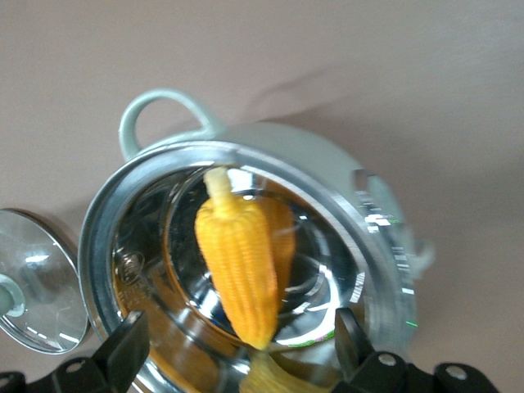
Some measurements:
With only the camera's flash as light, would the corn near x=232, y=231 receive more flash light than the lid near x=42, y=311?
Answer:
yes
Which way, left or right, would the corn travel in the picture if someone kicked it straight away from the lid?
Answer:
right
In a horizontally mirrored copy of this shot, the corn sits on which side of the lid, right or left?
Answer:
left
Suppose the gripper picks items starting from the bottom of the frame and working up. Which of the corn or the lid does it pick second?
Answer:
the corn
